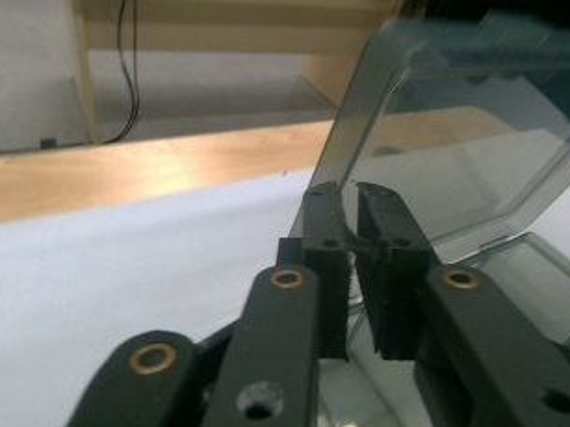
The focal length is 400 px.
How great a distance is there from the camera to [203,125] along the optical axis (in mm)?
1709

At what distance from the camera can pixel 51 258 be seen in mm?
232

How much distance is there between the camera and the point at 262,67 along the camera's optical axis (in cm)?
225.8

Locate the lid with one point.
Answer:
(487,117)

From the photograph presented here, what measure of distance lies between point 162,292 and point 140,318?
0.02 meters

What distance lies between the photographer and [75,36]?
1.27 meters

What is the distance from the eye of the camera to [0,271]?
22.1 cm

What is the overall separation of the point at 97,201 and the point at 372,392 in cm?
23.2

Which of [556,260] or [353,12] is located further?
[353,12]

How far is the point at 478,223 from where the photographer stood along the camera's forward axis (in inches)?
9.69

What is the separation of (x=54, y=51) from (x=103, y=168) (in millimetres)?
2101

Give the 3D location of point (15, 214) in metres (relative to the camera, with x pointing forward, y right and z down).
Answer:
(0.281, -0.182, 0.001)

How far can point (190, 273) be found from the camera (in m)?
0.24

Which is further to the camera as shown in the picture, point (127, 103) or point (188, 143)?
point (127, 103)

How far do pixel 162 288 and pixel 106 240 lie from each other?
51mm

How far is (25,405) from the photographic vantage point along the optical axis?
0.572ft

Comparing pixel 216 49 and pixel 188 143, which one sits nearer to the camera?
pixel 188 143

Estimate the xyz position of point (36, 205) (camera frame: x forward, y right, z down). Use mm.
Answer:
(290, -174, -6)
